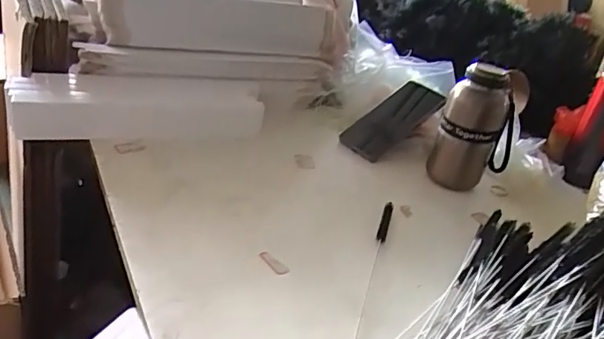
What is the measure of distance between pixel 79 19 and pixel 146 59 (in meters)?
0.267

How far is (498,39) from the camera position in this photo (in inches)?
35.36

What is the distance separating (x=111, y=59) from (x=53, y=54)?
5.68 inches

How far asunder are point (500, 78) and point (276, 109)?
0.333 meters

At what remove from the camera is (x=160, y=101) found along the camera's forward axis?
0.672 metres

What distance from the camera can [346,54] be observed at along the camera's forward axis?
864 millimetres

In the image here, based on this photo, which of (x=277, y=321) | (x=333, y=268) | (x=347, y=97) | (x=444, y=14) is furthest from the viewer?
(x=444, y=14)

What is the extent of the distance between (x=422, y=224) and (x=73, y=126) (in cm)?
43.4

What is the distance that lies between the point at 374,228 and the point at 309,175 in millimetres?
132

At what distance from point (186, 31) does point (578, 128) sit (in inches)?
25.14

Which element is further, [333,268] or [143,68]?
[143,68]

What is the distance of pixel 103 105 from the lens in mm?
636

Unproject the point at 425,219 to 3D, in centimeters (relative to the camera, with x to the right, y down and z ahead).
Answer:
(14.7, 6.0, 61.6)

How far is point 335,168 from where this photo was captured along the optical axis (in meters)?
0.667

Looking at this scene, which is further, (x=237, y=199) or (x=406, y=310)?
(x=237, y=199)

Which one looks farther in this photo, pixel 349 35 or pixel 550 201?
pixel 349 35

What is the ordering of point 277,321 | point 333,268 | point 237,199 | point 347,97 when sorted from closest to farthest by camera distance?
point 277,321
point 333,268
point 237,199
point 347,97

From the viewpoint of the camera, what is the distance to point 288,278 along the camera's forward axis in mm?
492

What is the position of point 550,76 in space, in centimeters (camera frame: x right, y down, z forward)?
(40.9, -15.2, 84.5)

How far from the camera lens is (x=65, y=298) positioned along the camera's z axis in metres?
0.999

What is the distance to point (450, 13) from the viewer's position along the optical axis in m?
0.938

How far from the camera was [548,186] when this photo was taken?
0.699 m

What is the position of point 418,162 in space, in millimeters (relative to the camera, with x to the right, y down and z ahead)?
(161, -10, 712)
